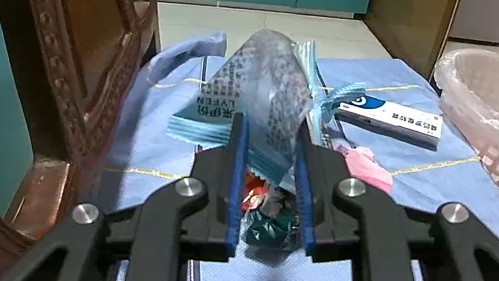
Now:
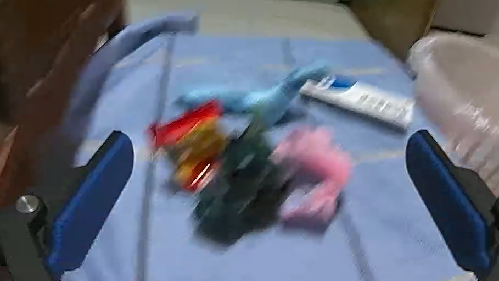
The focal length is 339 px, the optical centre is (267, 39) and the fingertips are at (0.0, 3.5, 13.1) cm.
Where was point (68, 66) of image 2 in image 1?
[115, 92]
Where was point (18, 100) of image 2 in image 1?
[74, 127]
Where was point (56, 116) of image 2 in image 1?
[105, 141]
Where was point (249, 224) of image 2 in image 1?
[296, 243]
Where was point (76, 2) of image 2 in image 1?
[113, 26]
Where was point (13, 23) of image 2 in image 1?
[66, 49]
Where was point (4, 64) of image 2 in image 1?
[61, 92]
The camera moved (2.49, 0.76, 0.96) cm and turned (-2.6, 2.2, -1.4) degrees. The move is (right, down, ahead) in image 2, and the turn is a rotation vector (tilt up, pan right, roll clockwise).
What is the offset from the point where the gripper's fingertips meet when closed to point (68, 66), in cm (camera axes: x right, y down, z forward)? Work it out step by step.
In image 1: (115, 92)
Lens distortion: too large to triangulate
Estimated depth ≈ 24.2 cm
Right of the camera ≈ -16.2 cm
Down from the camera ≈ 2.2 cm
From the fingertips = (right, down, depth) - fingertips = (-16.2, 2.2, 24.2) - (0.0, 3.5, 13.1) = (-16.2, -1.3, 11.1) cm
Would the fingertips close on that exact spot? no
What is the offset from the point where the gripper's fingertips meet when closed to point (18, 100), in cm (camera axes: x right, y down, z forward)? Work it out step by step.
In image 1: (74, 127)
Lens distortion: too large to triangulate
Estimated depth ≈ 16.4 cm
Right of the camera ≈ -15.3 cm
Down from the camera ≈ 3.7 cm
From the fingertips = (right, down, depth) - fingertips = (-15.3, 3.7, 16.4) - (0.0, 3.5, 13.1) = (-15.3, 0.2, 3.3) cm
Would the fingertips close on that exact spot? no
